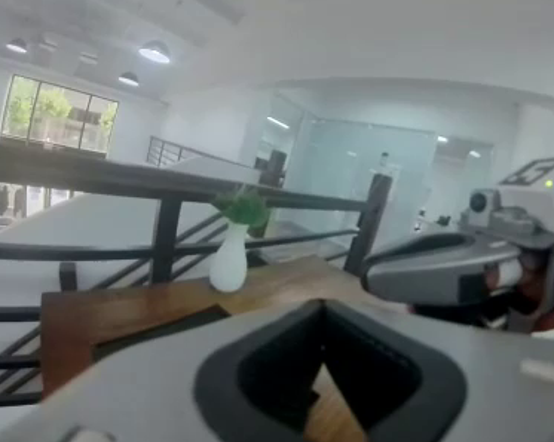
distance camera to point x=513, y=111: 6.3 ft
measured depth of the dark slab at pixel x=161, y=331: 1.2 ft
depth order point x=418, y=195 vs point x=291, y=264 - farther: point x=418, y=195
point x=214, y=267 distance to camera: 2.1 ft
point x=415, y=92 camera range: 9.5 ft
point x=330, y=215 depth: 14.0 ft
